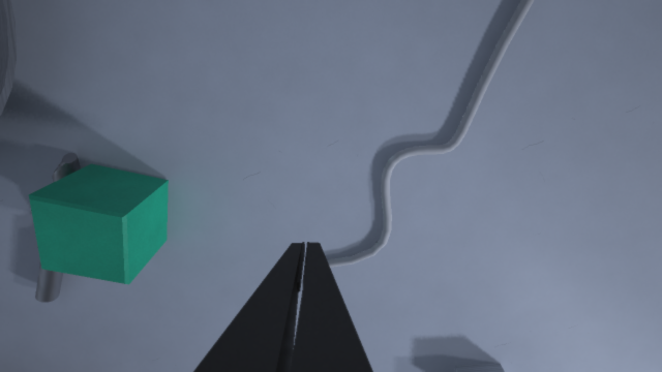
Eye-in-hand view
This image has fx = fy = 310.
hey which is further back, the block @ column 100, row 222 or pixel column 635, row 253
Pixel column 635, row 253, it's more distant.

What is the depth value of pixel column 331, row 213, in cm?
Close to 18.7 centimetres.

Who is nearer to the camera, pixel column 443, row 29 or pixel column 359, row 297?
Looks like pixel column 443, row 29.

In terms of distance from the camera, by what margin does pixel column 559, row 291 exceed pixel column 190, row 104, in cm?
Close to 5.0 centimetres.

Let me know the depth of pixel column 629, row 88. (Unit: cm)
The depth is 15.7 centimetres.

Between pixel column 559, row 291 and the block @ column 100, row 222, how far is it, in cm?
It comes to 27.3 centimetres.

